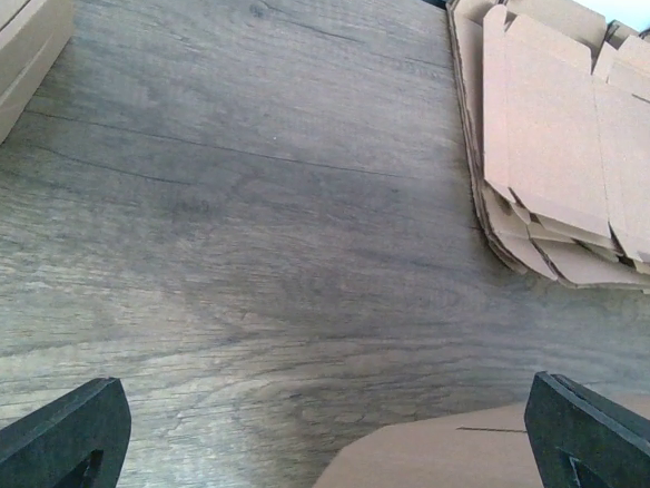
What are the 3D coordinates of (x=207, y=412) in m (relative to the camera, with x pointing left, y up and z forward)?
(0.071, -0.102, 0.263)

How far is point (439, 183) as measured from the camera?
0.404m

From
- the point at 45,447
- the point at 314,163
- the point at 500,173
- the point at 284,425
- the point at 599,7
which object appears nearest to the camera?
the point at 45,447

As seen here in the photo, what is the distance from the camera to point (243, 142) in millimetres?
327

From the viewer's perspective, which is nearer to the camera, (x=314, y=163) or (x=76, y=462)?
(x=76, y=462)

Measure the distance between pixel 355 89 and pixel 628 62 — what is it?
0.383 meters

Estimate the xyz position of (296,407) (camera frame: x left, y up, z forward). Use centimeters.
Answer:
(1.9, -10.8, 28.8)

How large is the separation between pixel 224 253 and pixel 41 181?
0.384ft

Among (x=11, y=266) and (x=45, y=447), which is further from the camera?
(x=11, y=266)

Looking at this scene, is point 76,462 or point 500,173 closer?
point 76,462

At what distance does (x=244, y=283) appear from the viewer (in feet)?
0.973

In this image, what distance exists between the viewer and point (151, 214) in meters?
0.282

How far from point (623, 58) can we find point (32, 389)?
674 millimetres

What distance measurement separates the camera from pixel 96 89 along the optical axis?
289 millimetres

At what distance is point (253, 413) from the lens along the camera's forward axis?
0.275m

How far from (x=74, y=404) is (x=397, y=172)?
0.339m

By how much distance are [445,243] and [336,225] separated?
108 mm

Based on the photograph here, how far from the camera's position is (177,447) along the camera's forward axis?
0.824 feet

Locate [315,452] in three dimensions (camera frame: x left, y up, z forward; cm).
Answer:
(0.6, -13.7, 28.5)

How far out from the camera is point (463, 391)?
1.147 feet

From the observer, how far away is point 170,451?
0.817 ft

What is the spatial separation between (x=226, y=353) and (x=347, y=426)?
9.9 cm

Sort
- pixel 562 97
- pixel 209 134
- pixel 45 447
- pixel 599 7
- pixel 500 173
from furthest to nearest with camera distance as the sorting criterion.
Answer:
pixel 599 7
pixel 562 97
pixel 500 173
pixel 209 134
pixel 45 447
